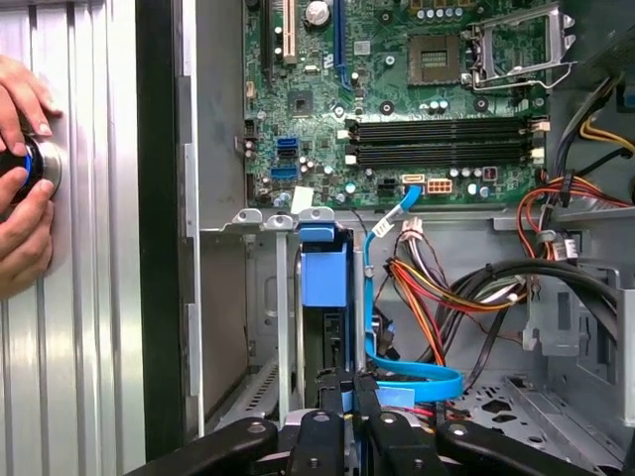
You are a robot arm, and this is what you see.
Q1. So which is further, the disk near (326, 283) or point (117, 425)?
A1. point (117, 425)

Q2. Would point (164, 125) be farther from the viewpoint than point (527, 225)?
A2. no

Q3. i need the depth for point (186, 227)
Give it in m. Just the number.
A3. 0.187

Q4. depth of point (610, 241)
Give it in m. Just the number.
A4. 0.233

